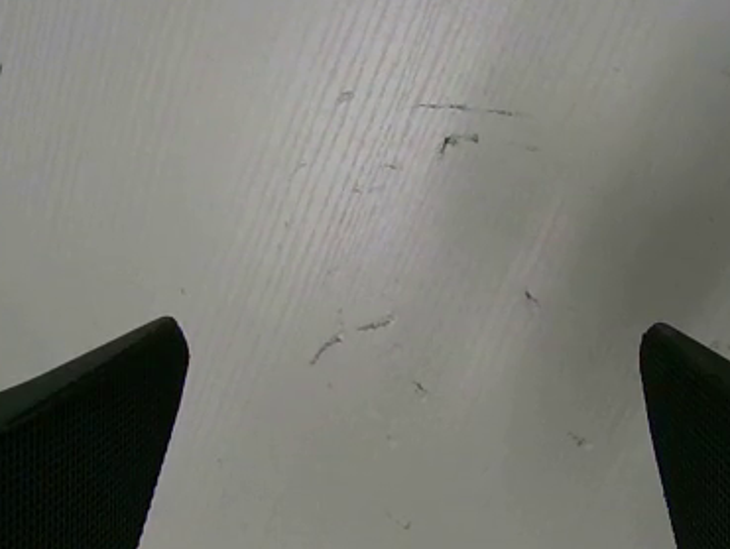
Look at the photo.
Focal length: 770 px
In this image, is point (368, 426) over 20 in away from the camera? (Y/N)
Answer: N
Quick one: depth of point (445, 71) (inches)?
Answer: 9.2 in or so.
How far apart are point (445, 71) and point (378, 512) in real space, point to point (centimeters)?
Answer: About 15.5 cm.
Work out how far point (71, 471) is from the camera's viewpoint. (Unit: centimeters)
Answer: 11.3 cm from the camera.
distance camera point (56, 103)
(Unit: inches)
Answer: About 11.4 in from the camera.
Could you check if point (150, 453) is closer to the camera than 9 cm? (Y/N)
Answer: N
